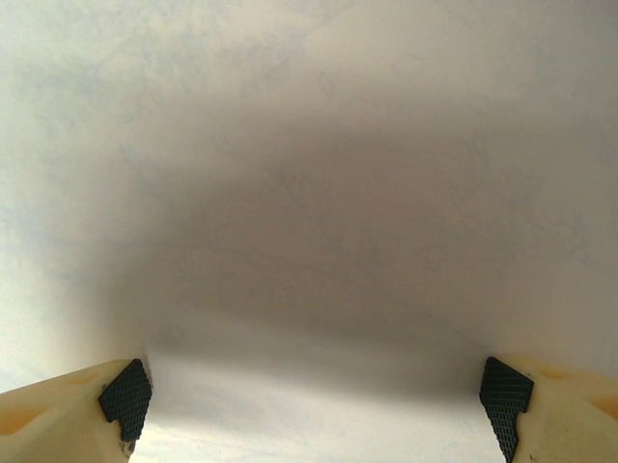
camera depth of the spot at <89, 266>:
3.4 inches
camera range to the spot at <21, 98>:
3.0 inches
the spot at <451, 308> distance from lens:
3.4 inches
the spot at <434, 333> depth estimate:
3.5 inches
3D dist the spot at <482, 286> to the spot at <89, 266>:
3.6 inches
the spot at <110, 357> depth from viewpoint:
3.7 inches
the spot at <482, 286> camera range:
3.4 inches
the spot at <242, 209> camera distance:
3.2 inches
